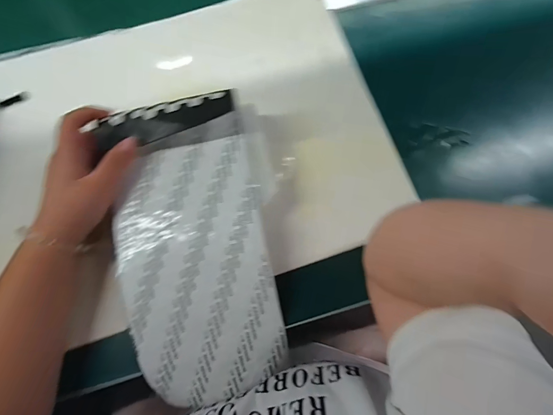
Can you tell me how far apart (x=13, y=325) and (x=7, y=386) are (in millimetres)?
49

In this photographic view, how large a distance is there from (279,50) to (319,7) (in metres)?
0.083

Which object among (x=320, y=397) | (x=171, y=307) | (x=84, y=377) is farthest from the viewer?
(x=84, y=377)

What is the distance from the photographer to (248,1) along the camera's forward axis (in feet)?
1.330

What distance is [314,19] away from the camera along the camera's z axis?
1.302ft

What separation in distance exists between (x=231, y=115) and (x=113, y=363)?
28.1 cm

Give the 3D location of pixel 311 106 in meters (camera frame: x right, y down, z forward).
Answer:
(0.040, -0.116, 0.361)

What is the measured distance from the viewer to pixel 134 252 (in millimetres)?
301

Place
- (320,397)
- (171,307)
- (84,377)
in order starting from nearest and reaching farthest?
(320,397)
(171,307)
(84,377)

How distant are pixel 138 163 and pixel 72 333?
0.171 meters

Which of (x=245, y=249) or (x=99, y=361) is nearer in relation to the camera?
(x=245, y=249)

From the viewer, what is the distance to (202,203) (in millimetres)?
307

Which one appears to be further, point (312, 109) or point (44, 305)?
point (312, 109)

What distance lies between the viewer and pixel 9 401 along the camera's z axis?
0.943 feet

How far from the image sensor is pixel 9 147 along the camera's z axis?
39.2 cm

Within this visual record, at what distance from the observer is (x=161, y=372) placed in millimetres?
316

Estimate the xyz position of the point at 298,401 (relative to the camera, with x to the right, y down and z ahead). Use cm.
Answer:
(1.8, 15.8, 27.2)

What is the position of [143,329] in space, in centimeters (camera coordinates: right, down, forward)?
(-12.0, 10.9, 30.5)

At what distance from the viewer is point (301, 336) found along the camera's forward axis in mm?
472

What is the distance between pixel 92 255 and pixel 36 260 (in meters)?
0.043

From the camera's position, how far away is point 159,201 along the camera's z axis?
0.307m

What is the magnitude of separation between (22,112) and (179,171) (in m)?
0.233

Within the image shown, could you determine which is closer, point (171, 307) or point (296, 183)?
point (171, 307)
